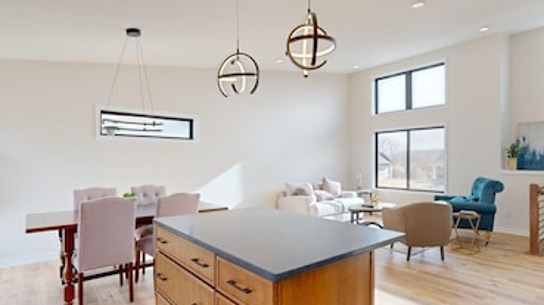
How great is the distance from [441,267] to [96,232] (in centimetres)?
380

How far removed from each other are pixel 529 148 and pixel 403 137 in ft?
7.84

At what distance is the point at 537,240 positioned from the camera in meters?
4.85

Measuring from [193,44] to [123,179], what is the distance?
7.61 ft

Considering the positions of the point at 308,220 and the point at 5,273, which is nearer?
the point at 308,220

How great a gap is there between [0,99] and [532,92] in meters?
7.97

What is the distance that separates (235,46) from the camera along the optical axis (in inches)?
213

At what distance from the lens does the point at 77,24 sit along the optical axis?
4.07 meters

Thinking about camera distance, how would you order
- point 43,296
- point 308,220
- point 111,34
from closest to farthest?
point 308,220
point 43,296
point 111,34

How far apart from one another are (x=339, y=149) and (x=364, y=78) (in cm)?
174

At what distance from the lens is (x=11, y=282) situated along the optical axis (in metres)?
4.18

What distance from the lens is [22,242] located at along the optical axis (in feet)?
16.4

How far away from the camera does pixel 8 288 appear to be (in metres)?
3.98

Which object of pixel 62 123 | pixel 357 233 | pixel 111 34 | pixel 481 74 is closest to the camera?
pixel 357 233

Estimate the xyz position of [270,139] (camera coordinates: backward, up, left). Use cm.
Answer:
(-754, 26, 1)

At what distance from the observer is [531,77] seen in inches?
238

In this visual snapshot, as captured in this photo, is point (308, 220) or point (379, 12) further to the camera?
point (379, 12)

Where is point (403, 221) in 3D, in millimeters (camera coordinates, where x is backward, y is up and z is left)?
(-4506, -870, -1649)

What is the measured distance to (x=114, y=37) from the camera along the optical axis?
4.56 meters

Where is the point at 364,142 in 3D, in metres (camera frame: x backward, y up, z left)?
(-8.55, 0.23, -2.20)

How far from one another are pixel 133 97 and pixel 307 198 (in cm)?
349

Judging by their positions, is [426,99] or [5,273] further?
[426,99]

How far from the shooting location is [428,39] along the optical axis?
611 centimetres
